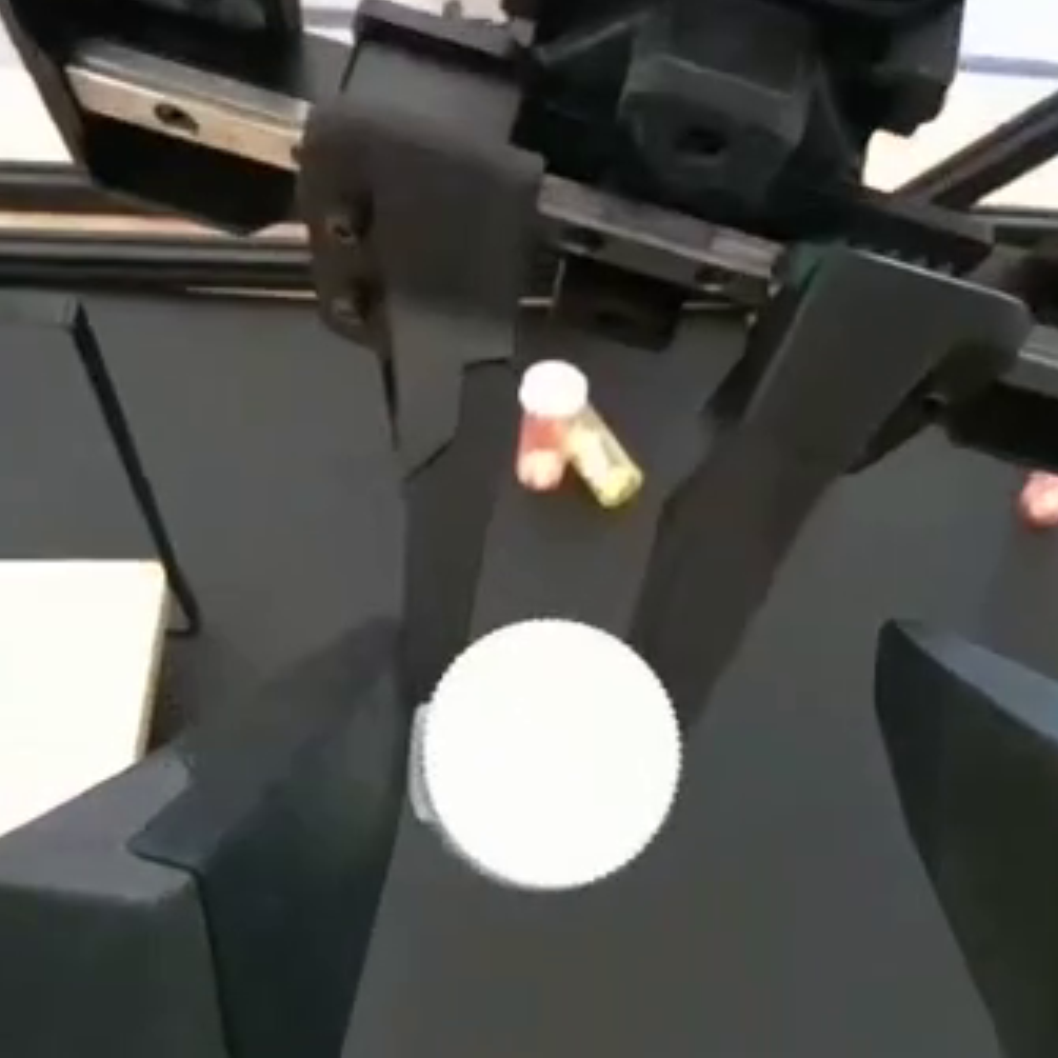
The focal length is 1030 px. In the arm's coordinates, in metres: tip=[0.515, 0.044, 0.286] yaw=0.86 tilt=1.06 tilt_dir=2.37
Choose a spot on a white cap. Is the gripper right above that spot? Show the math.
White cap: at (544, 750)
Going straight down, the gripper lands at: (645, 679)
Offset right in the image ≈ -0.011 m
Offset up in the image ≈ -0.007 m
Image right, in the arm's axes = (cos(yaw), sin(yaw)) = (cos(0.86), sin(0.86)) = (0.652, 0.758)
Image up, in the arm's axes = (-sin(yaw), cos(yaw)) = (-0.758, 0.652)
Move = offset right × image right + offset up × image up = -0.011 × (0.652, 0.758) + (-0.007) × (-0.758, 0.652) = (-0.002, -0.013) m
New position = tip + move = (0.515, 0.044) + (-0.002, -0.013) = (0.513, 0.031) m
Distance to move = √((-0.002)² + (-0.013)²) = 0.013 m
Lined up (within 0.02 m)? 0.013 < 0.02, so yes
